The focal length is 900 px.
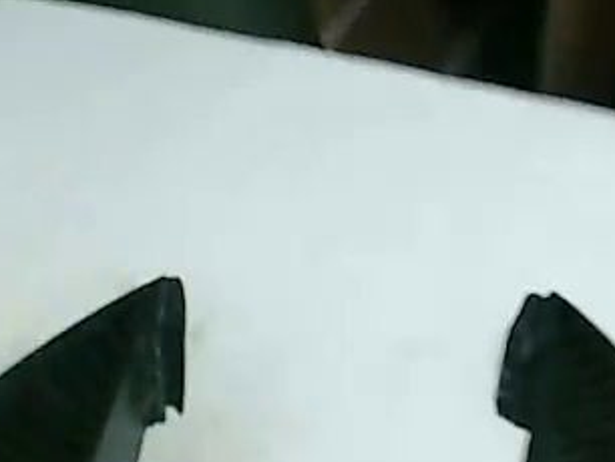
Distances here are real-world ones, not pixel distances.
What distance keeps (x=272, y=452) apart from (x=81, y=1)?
2.279 feet

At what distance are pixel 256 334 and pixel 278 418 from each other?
45mm

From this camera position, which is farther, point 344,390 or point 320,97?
point 320,97

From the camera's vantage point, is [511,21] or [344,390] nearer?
[344,390]

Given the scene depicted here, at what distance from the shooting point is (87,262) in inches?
17.99

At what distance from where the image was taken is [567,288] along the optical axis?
16.24 inches

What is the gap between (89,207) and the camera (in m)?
0.484

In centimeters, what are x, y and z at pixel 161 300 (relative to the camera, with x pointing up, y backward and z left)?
(-1.0, -13.2, 2.1)

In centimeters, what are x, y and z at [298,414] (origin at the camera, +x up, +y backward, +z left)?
(-7.6, -38.4, 0.4)

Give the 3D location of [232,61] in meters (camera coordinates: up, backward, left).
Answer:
(0.106, -0.557, 0.047)

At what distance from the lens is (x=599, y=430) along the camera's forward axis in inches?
3.99

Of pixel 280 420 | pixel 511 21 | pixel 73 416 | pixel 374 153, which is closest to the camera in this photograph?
pixel 73 416

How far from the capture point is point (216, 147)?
50.5 cm

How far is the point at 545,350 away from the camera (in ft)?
0.386

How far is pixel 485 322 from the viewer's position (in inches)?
15.96

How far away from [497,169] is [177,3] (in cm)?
70.6

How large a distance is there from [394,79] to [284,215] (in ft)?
0.389

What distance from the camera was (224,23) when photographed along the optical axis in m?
1.167

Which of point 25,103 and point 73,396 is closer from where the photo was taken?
point 73,396

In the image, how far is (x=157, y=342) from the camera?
128 mm

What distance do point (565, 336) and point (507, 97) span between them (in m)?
0.400

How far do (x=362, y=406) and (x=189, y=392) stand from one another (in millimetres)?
75

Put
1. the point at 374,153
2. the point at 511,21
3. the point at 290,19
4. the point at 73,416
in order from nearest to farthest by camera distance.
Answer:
1. the point at 73,416
2. the point at 374,153
3. the point at 290,19
4. the point at 511,21
